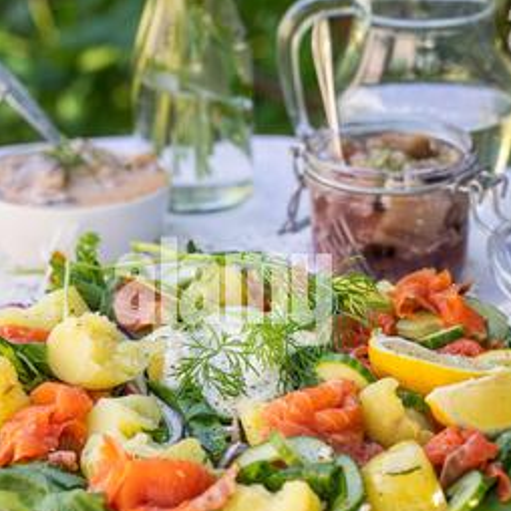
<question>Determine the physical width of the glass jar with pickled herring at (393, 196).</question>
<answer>~10.3 centimetres</answer>
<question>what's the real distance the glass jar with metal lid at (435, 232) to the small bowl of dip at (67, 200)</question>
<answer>~22.6 centimetres</answer>
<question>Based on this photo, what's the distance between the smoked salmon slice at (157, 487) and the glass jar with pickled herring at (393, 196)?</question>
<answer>~29.8 centimetres</answer>
